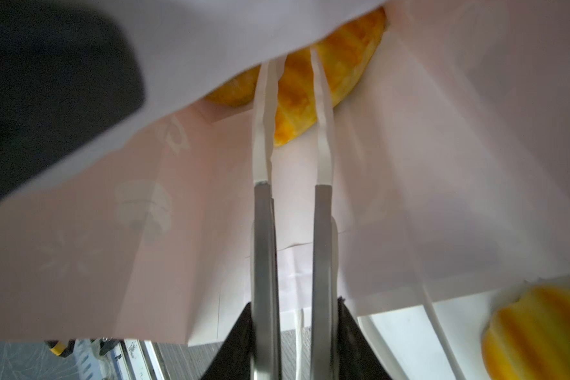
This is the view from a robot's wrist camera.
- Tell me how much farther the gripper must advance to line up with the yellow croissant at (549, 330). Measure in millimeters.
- 13mm
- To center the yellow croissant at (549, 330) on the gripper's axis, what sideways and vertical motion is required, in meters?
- 0.146m to the right; 0.036m down
